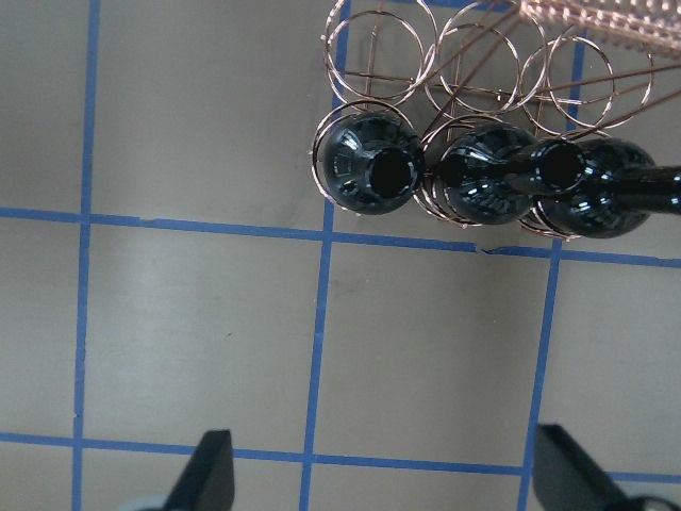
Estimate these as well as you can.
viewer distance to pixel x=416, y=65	19.2 in
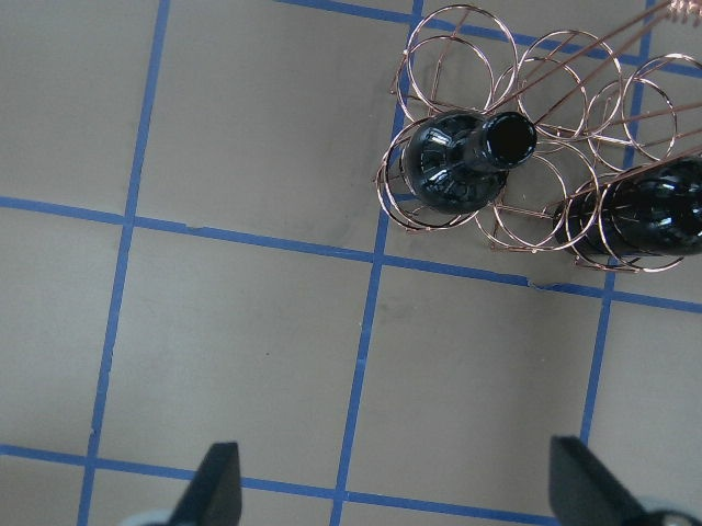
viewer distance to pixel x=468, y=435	20.2 in
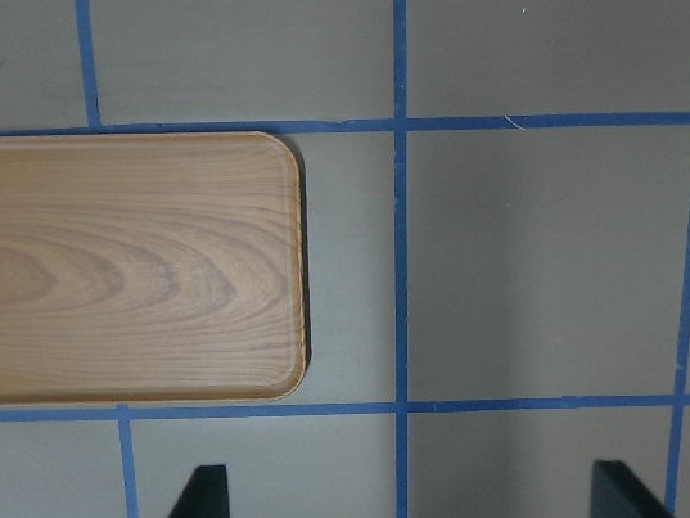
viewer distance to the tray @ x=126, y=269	19.6 in
